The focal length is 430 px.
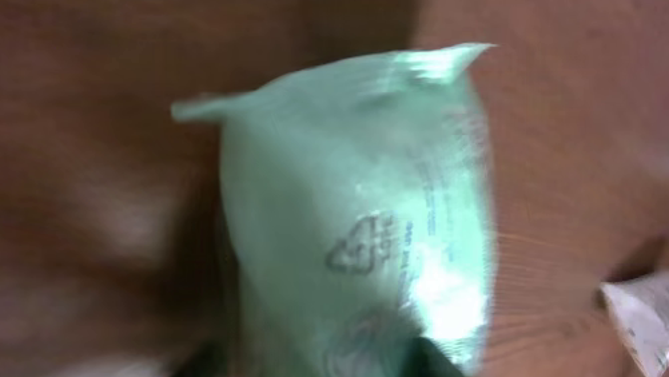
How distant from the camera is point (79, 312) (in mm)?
79

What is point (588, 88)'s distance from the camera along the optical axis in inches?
8.19

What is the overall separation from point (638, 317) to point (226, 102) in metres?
0.368

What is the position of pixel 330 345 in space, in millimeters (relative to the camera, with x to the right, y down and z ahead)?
(-1, 29, 80)

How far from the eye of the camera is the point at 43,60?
2.53 inches

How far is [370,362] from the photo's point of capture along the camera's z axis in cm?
8.4

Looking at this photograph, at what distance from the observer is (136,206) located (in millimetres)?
81

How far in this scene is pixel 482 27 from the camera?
139 mm

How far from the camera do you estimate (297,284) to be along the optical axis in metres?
0.080

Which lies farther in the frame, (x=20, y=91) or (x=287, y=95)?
(x=287, y=95)

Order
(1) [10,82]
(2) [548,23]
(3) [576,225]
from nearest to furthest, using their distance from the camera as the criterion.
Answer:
(1) [10,82] → (2) [548,23] → (3) [576,225]

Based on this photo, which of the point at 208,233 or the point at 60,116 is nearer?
the point at 60,116

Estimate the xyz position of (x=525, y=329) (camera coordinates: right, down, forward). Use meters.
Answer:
(0.110, 0.082, 0.255)

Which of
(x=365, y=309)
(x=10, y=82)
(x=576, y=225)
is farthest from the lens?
(x=576, y=225)

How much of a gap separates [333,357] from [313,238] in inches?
0.90

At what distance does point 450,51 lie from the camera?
0.123 meters

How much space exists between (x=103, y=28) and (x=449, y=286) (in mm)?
84

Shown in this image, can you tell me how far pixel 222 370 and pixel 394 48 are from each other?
92 mm

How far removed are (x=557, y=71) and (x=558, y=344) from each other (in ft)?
0.711

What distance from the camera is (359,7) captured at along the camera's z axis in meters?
0.103

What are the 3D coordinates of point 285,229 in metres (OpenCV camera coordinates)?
(-0.009, 0.008, 0.080)

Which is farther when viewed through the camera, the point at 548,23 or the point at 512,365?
the point at 512,365

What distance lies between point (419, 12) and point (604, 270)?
301 mm
